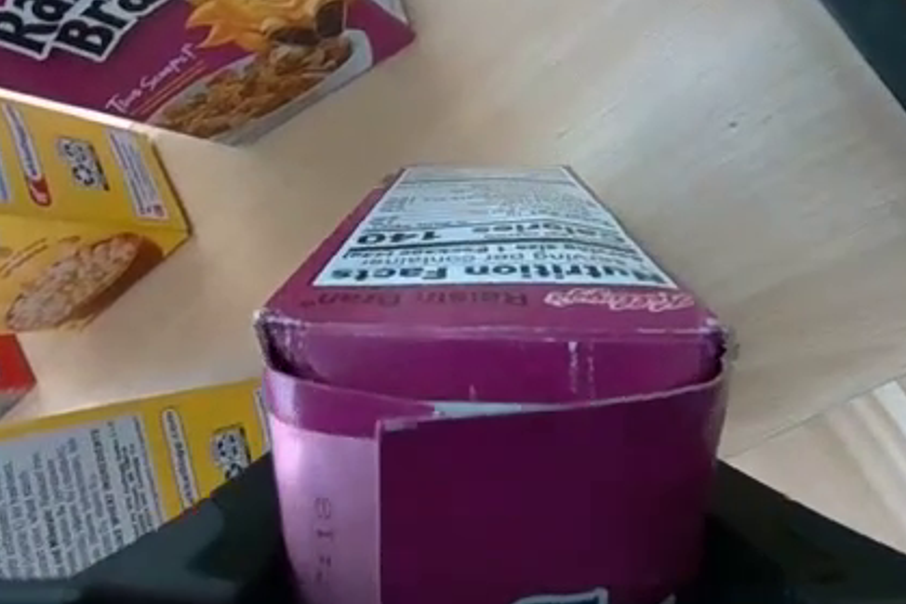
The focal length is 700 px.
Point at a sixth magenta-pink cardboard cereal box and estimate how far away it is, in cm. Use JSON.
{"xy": [496, 436], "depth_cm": 5.3}
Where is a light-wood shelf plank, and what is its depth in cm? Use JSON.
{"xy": [675, 165], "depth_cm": 17.6}
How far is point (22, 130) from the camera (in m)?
0.200
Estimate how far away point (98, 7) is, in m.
0.146
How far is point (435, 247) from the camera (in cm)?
7.8
